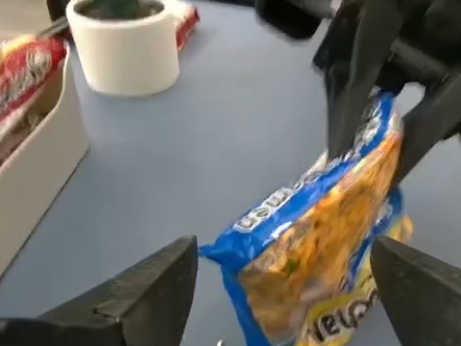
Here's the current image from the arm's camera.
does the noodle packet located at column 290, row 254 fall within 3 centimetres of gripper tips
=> yes
